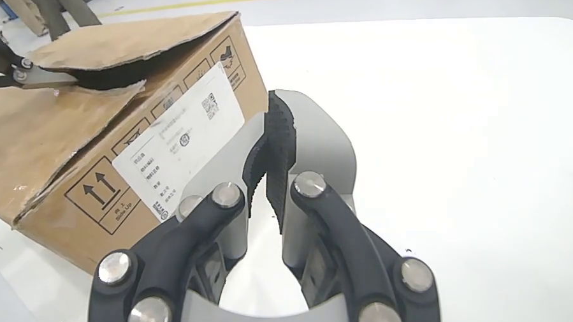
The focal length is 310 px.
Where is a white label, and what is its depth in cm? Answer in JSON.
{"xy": [174, 148], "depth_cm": 26.1}
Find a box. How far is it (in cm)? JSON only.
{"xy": [38, 155], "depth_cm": 21.3}
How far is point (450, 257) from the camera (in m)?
0.23
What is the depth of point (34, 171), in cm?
19.9
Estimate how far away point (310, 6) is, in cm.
214.4
